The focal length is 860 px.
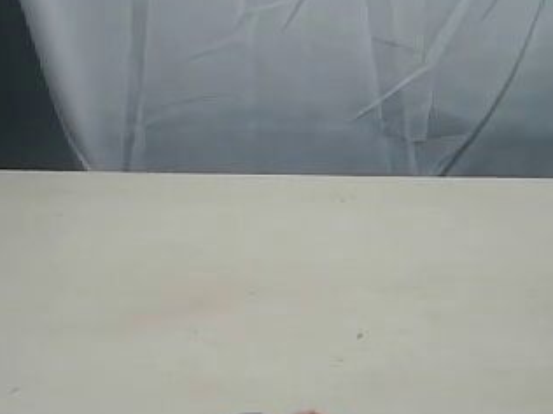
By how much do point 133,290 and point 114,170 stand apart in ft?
0.837

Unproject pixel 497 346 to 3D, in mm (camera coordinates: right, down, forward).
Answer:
(129, 81, 499)

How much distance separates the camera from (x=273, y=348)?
0.490 m

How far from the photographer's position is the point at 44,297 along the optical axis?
53.1cm

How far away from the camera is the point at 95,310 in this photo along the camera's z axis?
1.707ft

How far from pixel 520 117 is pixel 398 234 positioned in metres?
0.221

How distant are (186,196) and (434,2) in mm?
265

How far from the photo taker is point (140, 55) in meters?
0.738

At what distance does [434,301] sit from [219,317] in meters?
0.137

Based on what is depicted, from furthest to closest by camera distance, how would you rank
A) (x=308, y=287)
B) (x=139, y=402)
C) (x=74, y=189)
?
(x=74, y=189)
(x=308, y=287)
(x=139, y=402)

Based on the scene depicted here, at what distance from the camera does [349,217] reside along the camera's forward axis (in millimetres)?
653

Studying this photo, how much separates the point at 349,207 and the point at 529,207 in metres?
0.142

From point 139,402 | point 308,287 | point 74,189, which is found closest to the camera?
point 139,402

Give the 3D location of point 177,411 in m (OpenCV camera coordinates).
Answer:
(-0.050, 0.105, 0.435)

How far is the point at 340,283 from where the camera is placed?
559 millimetres

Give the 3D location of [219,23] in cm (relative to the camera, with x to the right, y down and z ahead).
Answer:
(-4.8, -15.4, 73.2)

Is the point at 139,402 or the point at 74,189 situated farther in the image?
the point at 74,189

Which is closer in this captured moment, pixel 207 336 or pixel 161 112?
pixel 207 336

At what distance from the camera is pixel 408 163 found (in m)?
0.796

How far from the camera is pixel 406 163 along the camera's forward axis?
0.796 m

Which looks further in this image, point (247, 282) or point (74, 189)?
point (74, 189)

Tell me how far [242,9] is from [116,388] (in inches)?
15.19

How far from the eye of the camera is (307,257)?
1.935 feet
